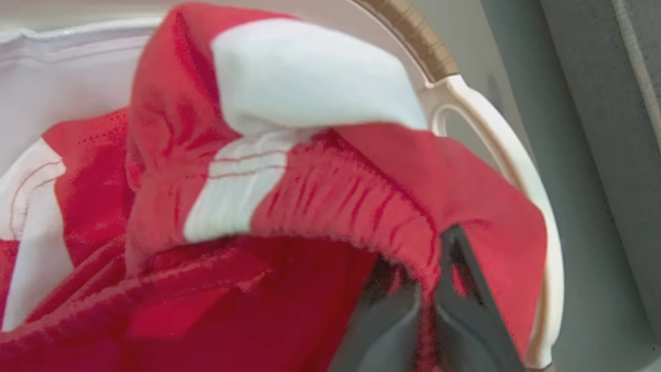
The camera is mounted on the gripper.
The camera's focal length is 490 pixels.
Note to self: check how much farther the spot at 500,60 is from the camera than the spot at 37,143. 19 cm
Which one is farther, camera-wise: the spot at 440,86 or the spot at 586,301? The spot at 586,301
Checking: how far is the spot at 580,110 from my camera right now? 34 cm
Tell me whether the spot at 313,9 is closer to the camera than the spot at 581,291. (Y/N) Y
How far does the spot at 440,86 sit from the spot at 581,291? 30 cm
